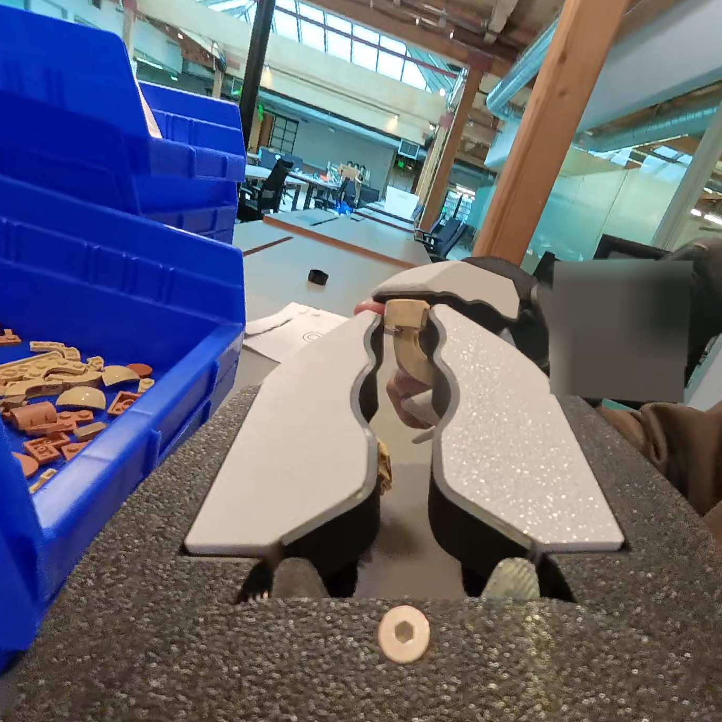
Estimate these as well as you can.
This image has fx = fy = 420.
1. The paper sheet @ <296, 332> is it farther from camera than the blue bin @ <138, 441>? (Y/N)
Y
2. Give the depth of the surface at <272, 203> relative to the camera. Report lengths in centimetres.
447.1 cm
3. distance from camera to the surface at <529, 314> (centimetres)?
21.7 cm
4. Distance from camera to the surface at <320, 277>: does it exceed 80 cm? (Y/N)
Y
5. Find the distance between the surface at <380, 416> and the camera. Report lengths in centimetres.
40.9 cm
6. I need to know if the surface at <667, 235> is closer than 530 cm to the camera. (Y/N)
Y
